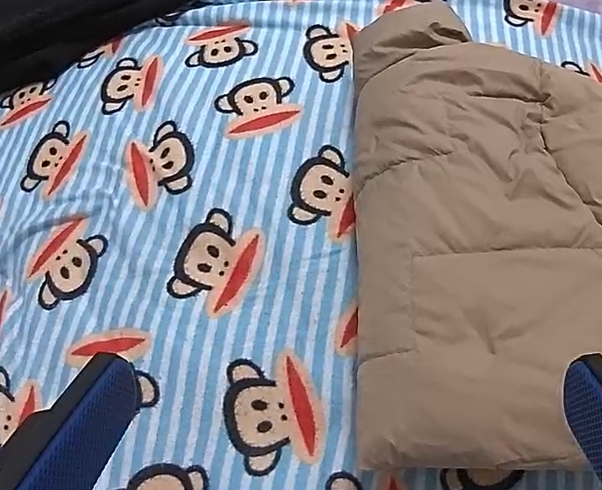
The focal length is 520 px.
Input: What is the Euclidean distance between the folded tan puffer jacket seen at (528,248) and the folded black garment seen at (109,5) (cm)? Round it. Write numbers in words.
Output: Forty-nine centimetres
Input: distance camera the folded tan puffer jacket seen at (528,248)
(Unit: cm) Round it. Write numbers in words.
Output: Twenty-eight centimetres
Input: i need the depth for the folded black garment seen at (109,5)
(Unit: cm) Round it. Write numbers in words.
Output: Fifty centimetres
Input: Could you tell me how far apart the point at (31,141) and the monkey-print blanket seen at (142,223) really are (cm)? Round it. Write numbers in words.
Output: Eighteen centimetres
Input: Judging from the image, how far is the point at (142,445) from the point at (463,204) (cm)? Round it. Write numbers in words.
Output: Twenty-seven centimetres
Input: Which is at a greater distance from the camera, the monkey-print blanket seen at (142,223) or the point at (339,2)?
Output: The point at (339,2)
Input: Is the separation between the point at (142,445) and the camera under 60 centimetres?
Output: Yes
Input: At what distance from the camera does the point at (14,320) appear (cm)? Round it. Write numbers in words.
Output: Thirty-nine centimetres
